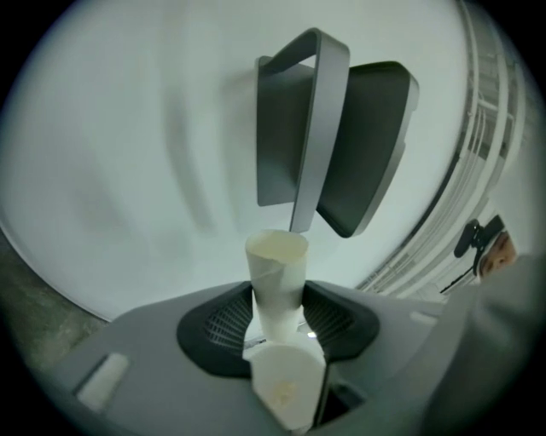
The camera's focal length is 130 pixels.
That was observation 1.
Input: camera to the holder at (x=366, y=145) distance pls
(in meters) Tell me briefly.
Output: That's 0.087 m.
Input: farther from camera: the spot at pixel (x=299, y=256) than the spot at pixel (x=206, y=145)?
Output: no
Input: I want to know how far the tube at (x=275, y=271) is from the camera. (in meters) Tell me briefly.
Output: About 0.082 m.
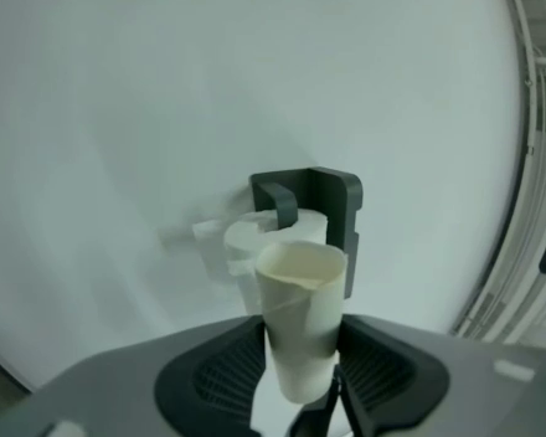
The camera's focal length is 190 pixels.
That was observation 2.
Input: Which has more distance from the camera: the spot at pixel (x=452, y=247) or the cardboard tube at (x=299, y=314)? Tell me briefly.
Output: Probably the spot at pixel (x=452, y=247).
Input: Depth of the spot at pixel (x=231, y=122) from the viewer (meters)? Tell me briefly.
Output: I'd estimate 0.206 m.
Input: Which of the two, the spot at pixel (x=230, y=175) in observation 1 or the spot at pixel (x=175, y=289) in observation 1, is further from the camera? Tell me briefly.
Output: My answer is the spot at pixel (x=175, y=289) in observation 1.
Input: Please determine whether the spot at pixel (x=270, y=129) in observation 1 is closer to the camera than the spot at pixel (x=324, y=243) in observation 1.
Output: yes
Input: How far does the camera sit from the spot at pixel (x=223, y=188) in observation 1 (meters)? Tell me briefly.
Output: Estimated at 0.137 m.
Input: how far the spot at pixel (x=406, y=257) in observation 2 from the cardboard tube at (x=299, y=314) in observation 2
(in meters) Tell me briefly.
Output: My estimate is 0.378 m.
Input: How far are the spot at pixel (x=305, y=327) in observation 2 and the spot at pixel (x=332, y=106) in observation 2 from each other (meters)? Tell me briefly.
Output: Estimated: 0.254 m.
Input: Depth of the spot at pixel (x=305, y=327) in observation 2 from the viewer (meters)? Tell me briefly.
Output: Maybe 0.073 m.
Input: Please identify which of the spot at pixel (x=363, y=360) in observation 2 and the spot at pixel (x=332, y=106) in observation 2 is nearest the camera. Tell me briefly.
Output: Looks like the spot at pixel (x=363, y=360) in observation 2.
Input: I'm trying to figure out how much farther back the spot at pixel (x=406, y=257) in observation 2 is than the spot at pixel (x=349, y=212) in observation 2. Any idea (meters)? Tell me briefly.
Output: The gap is 0.154 m.
